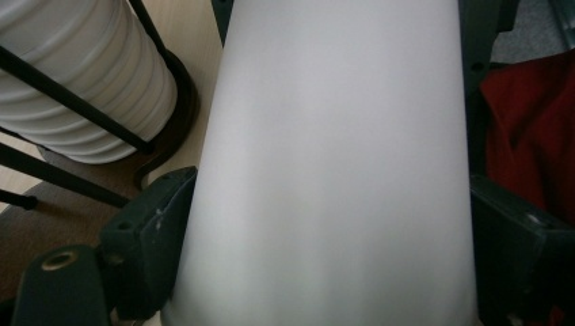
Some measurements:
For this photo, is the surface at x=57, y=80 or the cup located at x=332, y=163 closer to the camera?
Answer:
the cup located at x=332, y=163
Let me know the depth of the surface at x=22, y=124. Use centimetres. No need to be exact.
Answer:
14 cm
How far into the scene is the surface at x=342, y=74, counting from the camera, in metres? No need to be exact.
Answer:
0.06 m
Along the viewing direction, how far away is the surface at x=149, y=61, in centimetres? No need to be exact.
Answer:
16 cm
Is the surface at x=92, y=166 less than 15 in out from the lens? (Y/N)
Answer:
Y
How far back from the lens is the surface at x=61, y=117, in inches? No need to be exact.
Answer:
5 in
